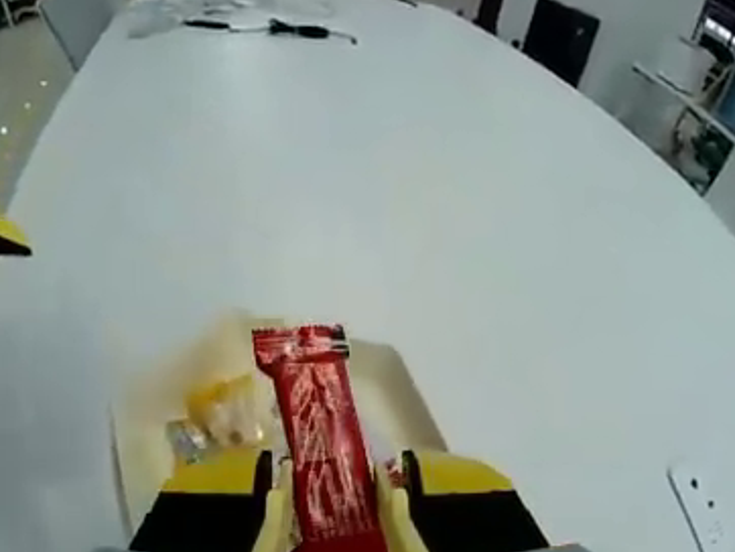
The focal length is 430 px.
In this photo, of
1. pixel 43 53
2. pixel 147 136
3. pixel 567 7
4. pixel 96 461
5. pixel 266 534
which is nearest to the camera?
pixel 266 534

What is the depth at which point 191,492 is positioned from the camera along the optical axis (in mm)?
79

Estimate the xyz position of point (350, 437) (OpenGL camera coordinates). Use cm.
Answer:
(-0.5, -5.5, -13.8)

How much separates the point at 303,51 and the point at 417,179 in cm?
47.2

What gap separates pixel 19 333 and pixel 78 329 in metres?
0.06

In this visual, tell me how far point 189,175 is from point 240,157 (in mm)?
69

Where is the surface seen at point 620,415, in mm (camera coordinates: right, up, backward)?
(231, -127, -328)

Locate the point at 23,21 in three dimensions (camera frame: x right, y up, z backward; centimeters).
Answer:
(-429.0, 321.8, -335.6)

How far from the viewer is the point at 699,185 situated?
221.3cm

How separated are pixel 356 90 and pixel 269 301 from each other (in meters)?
0.47

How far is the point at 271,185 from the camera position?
0.46 m

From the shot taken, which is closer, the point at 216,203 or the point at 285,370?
the point at 285,370

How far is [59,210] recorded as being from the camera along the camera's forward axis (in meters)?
0.37

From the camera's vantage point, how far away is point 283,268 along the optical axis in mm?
376

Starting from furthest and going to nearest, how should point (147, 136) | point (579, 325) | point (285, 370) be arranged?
point (147, 136) → point (579, 325) → point (285, 370)

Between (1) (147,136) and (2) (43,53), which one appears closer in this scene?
(1) (147,136)

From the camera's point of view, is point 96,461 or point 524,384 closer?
point 96,461

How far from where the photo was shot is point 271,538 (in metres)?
0.07

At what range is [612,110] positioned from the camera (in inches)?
89.75

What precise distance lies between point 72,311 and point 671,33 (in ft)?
10.77

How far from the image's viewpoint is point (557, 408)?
12.77 inches

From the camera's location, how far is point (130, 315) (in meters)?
0.31

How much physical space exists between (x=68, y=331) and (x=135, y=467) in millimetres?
143
